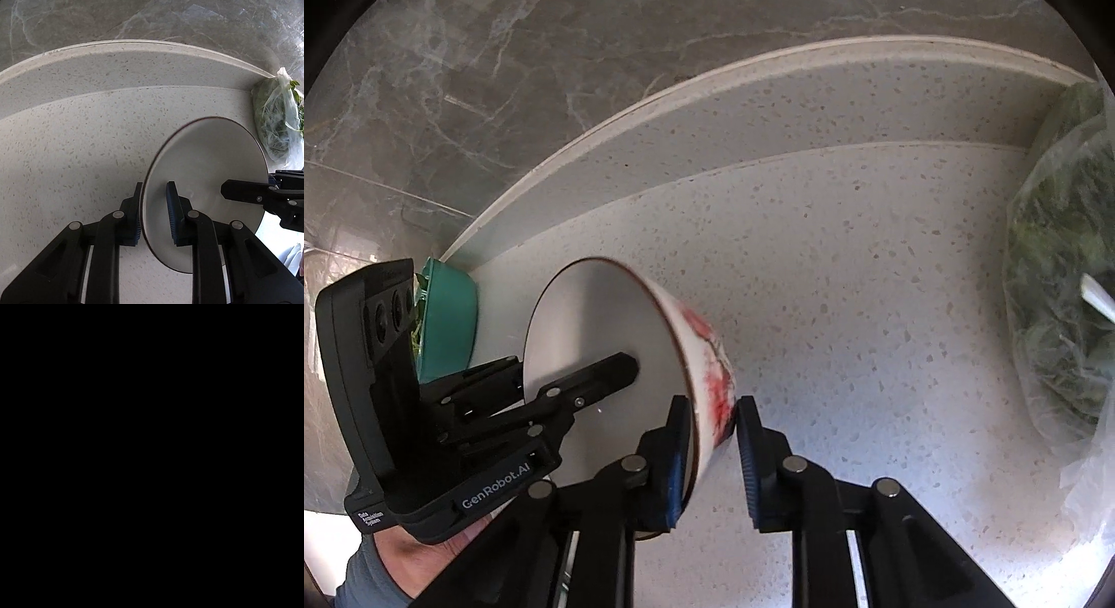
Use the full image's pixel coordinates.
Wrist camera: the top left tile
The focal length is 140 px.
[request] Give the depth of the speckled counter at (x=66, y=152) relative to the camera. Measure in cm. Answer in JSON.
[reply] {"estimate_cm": 12}
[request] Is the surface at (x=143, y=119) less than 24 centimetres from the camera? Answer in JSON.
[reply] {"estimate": true}
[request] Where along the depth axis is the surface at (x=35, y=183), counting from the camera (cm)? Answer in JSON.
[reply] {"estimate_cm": 10}
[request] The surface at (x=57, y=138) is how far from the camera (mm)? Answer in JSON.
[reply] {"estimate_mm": 121}
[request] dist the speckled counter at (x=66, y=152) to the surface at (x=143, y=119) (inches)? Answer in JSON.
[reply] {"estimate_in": 3}
